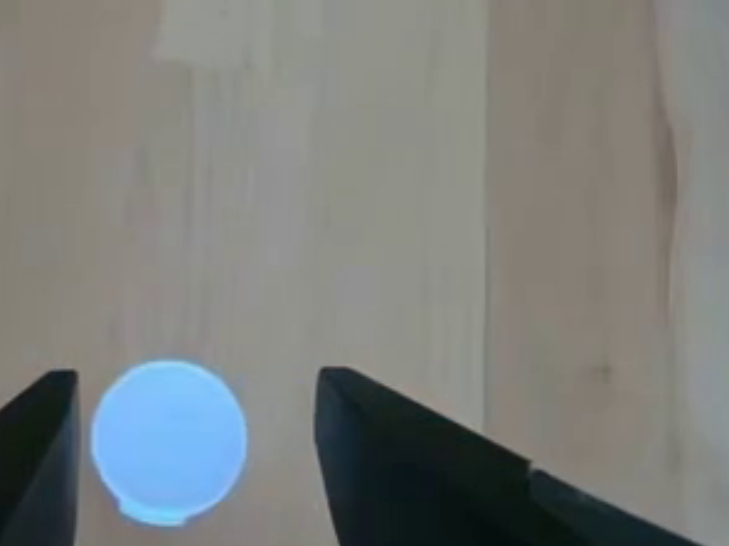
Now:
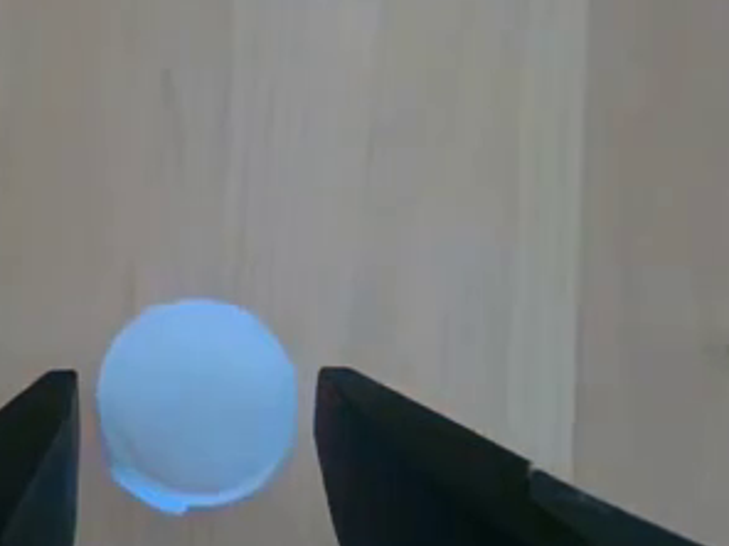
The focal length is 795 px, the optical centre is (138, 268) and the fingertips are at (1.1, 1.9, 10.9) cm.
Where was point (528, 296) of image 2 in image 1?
[443, 334]
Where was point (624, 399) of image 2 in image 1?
[523, 416]
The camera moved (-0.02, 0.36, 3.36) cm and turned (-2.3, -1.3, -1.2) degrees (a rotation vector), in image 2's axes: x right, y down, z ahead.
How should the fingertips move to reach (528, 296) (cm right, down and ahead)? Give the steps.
In image 1: (443, 334)
Lens distortion: small
Corrected for the turn = (443, 334) rotated by (2.3, 1.3, 1.2) degrees = (462, 309)
Shift in x = 462 - 528 = -66 px
Pixels from centre = 462 - 138 = 324 px
Depth = (focal length * move right - pixels from centre * move ahead) / shift = (795 * (-0.02) - 324 * 3.36) / (-66) = (-15.9 - 1088.64) / (-66) = -1104.54 / (-66) = 16.7 cm
Right of the camera = (x - centre x) * depth / focal length = (528 - 138) * 16.7 / 795 = 8.2 cm
Down from the camera = (y - centre y) * depth / focal length = (296 - 268) * 16.7 / 795 = 0.6 cm
From the fingertips = (right, down, depth) - fingertips = (8.2, 0.6, 16.7) - (1.1, 1.9, 10.9) = (7.1, -1.3, 5.8) cm
Between the fingers? no
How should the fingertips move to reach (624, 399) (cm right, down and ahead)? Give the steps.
In image 1: (523, 416)
Lens distortion: small
Corrected for the turn = (523, 416) rotated by (2.3, 1.3, 1.2) degrees = (540, 393)
Shift in x = 540 - 624 = -84 px
Pixels from centre = 540 - 138 = 402 px
Depth = (focal length * move right - pixels from centre * move ahead) / shift = (795 * (-0.02) - 402 * 3.36) / (-84) = (-15.9 - 1350.72) / (-84) = -1366.62 / (-84) = 16.3 cm
Right of the camera = (x - centre x) * depth / focal length = (624 - 138) * 16.3 / 795 = 10.0 cm
Down from the camera = (y - centre y) * depth / focal length = (399 - 268) * 16.3 / 795 = 2.7 cm
From the fingertips = (right, down, depth) - fingertips = (10.0, 2.7, 16.3) - (1.1, 1.9, 10.9) = (8.9, 0.8, 5.4) cm
Between the fingers? no
